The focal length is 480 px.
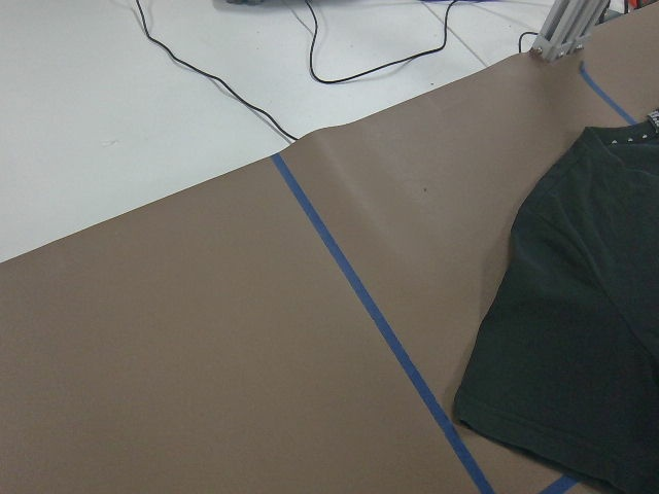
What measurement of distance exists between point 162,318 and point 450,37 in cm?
64.4

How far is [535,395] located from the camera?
1.325ft

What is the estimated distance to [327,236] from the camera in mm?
472

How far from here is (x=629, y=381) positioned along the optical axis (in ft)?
1.352

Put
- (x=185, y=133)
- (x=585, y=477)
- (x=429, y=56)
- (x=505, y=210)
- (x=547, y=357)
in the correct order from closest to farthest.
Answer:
(x=585, y=477), (x=547, y=357), (x=505, y=210), (x=185, y=133), (x=429, y=56)

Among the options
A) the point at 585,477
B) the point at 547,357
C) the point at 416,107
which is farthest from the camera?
the point at 416,107

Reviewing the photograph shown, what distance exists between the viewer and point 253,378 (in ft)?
1.325

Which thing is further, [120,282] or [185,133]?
[185,133]

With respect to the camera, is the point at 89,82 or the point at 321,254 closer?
the point at 321,254

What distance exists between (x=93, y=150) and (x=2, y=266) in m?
0.245

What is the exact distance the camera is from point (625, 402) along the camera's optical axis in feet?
1.324

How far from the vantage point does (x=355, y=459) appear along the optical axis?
1.236 feet

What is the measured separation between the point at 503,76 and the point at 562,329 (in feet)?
1.068

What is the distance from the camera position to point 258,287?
1.453 ft

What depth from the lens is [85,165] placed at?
0.626 meters

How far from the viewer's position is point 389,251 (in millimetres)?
467

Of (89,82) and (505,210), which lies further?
(89,82)

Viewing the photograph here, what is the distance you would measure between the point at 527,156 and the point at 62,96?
2.074 ft

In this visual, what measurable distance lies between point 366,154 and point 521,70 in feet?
0.799

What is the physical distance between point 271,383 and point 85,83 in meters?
0.554

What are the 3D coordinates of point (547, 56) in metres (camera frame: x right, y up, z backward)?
(0.270, 0.241, -0.593)

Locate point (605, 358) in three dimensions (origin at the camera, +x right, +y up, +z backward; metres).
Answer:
(0.243, -0.096, -0.420)

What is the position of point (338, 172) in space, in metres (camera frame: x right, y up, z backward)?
(0.009, 0.082, -0.509)
